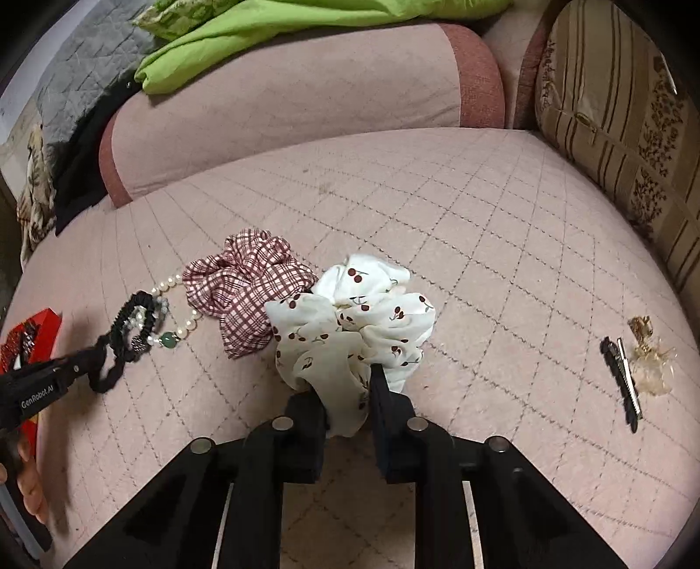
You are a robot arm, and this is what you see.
(1) What's the distance from my viewpoint to pixel column 513, row 483?
Solution: 4.6 centimeters
(2) How far does the camera sit from pixel column 361, row 457?
Solution: 11.2 centimeters
(3) How much distance lies between pixel column 395, row 137 and pixel column 361, row 457, point to point?
Solution: 35.4 centimeters
(4) Say how much deeper pixel column 167, row 323 sits than pixel column 295, row 377.
Solution: 6.9 centimeters
(5) does pixel column 445, row 249 exceed 30 centimeters in distance from the camera
Yes or no?
Solution: no
(6) Please tell me the depth of pixel column 395, row 137 as seen from the camera.
Solution: 30.4 centimeters
(7) Depth estimate for pixel column 273, row 308, please.
Solution: 12.2 centimeters
